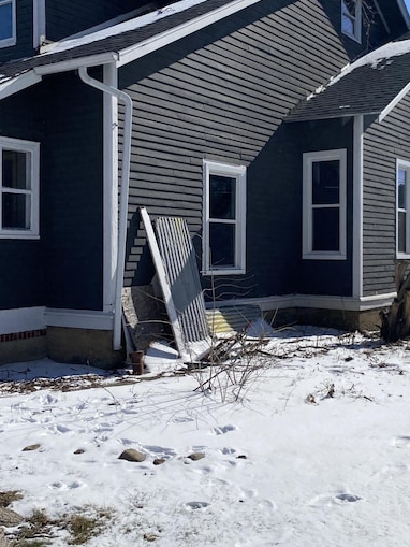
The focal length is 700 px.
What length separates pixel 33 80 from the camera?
888cm

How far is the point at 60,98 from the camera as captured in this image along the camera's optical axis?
9318 mm

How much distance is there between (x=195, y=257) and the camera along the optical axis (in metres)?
10.1

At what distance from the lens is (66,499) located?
171 inches

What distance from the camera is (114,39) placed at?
9.43 metres

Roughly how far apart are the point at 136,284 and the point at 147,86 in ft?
8.79

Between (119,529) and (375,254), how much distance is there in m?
9.08

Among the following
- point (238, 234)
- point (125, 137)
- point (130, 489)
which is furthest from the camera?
point (238, 234)

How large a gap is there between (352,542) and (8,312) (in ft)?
21.1

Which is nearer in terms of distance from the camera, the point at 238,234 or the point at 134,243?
the point at 134,243

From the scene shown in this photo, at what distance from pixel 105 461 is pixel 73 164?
5.13 metres

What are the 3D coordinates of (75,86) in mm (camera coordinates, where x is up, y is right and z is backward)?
(2451, -1694, -9147)

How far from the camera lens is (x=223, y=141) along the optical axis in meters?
10.8

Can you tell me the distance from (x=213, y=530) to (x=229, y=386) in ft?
11.8

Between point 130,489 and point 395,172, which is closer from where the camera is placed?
point 130,489

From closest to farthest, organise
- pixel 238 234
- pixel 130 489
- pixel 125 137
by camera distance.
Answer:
pixel 130 489 < pixel 125 137 < pixel 238 234

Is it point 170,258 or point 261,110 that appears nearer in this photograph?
point 170,258

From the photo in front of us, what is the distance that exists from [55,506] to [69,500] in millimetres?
111

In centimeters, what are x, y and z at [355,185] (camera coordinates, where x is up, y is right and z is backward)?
(147, 252, -1156)

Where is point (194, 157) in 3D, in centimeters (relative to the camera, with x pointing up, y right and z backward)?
(171, -15, -1026)

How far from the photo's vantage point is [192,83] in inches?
403

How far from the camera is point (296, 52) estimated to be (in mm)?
12610

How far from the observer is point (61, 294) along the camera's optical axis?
936 centimetres
